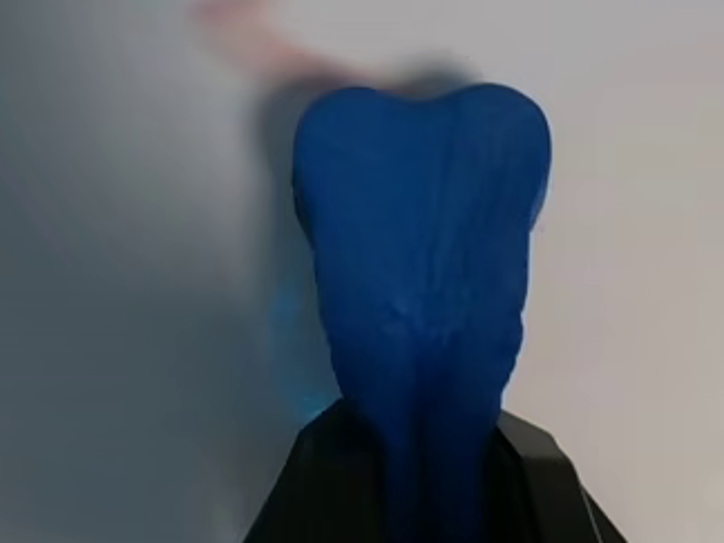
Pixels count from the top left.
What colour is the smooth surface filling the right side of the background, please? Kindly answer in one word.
Beige
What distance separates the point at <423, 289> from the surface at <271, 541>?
My estimate is 1.8 inches.
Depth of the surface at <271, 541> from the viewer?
Somewhere near 3.6 inches.
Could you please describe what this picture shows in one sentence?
A close-up view shows a blue, two-lobed object between dark gripper parts at the bottom, in front of a pale, plain surface with a blurry reddish mark near the top.
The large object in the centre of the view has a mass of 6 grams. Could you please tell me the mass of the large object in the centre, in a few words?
6 grams
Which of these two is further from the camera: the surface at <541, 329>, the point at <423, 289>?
My answer is the surface at <541, 329>.
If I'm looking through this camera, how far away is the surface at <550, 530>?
I'd say 3.7 inches.
